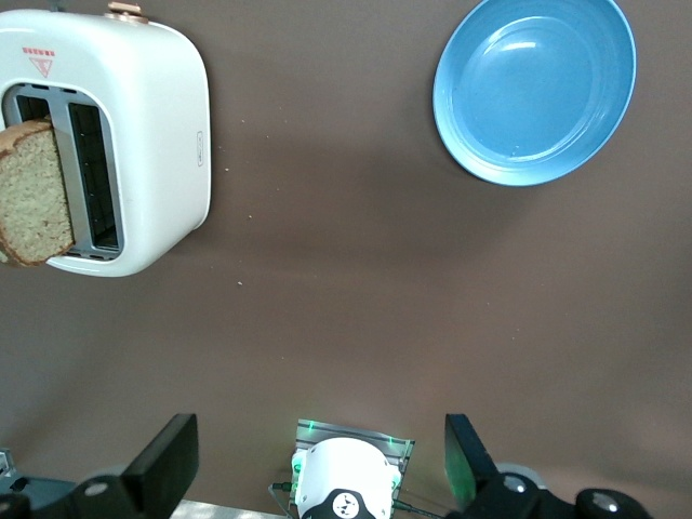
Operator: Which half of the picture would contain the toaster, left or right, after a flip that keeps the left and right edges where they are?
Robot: left
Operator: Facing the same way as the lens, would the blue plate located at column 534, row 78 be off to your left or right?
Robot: right
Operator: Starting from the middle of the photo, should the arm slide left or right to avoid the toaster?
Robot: right
